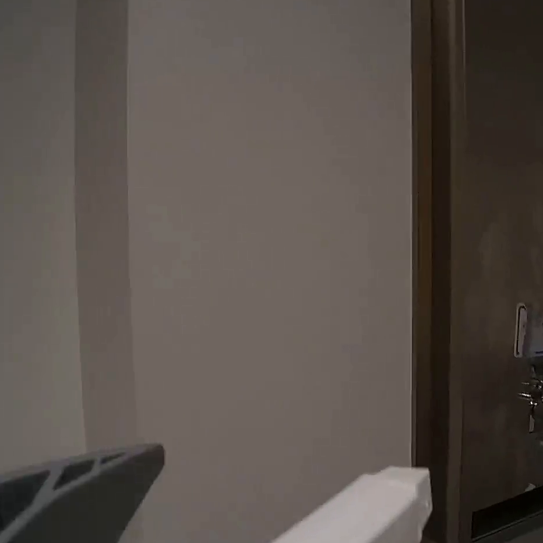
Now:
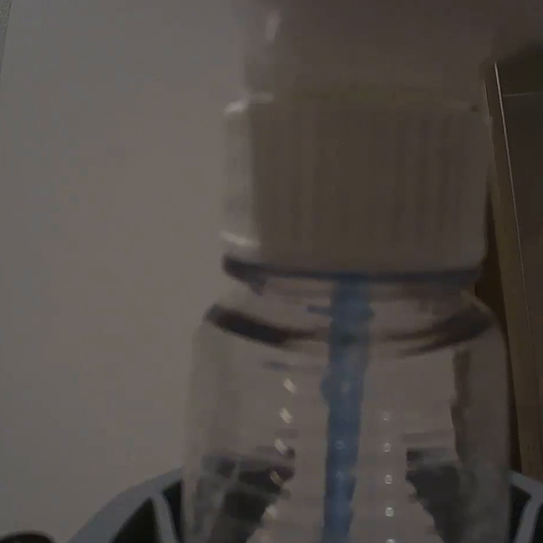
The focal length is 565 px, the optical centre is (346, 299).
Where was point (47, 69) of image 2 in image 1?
[158, 128]
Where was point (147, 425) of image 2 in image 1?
[229, 366]
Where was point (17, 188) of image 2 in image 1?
[145, 218]
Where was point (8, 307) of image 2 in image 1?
[146, 298]
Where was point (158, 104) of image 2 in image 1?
[232, 151]
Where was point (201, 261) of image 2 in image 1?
[260, 262]
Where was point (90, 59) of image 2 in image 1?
[185, 118]
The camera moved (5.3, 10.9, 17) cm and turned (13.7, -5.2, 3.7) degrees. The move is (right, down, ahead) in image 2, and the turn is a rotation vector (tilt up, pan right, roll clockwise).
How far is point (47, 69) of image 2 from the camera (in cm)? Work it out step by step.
Match in image 1: (158, 128)
Lens distortion: too large to triangulate
Depth: about 29.4 cm
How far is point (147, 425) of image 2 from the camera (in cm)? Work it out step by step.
Match in image 1: (229, 366)
Lens distortion: small
Corrected for the turn = (229, 366) rotated by (-13.7, 5.2, -3.7) degrees = (286, 514)
Shift in x = 286 - 147 = 139 px
Pixels from centre = 286 - 346 = -60 px
Depth = (focal length * move right - pixels from centre * move ahead) / shift = (565 * 5.3 - (-60) * 17) / 139 = (2994.5 - (-1020)) / 139 = 4014.5 / 139 = 28.9 cm
